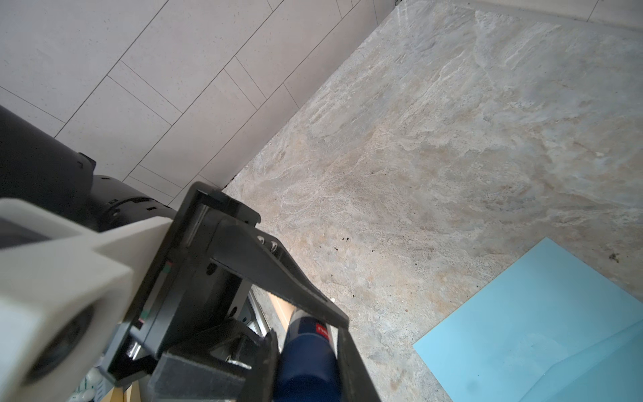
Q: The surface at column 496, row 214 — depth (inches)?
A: 12.8 inches
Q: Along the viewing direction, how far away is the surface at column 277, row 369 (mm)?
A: 78 millimetres
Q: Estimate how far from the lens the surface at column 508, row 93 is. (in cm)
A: 37.6 centimetres
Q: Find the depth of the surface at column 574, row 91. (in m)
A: 0.336 metres
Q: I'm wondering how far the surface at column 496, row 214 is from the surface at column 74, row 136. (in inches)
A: 30.7 inches
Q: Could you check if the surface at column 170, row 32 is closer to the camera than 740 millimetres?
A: yep
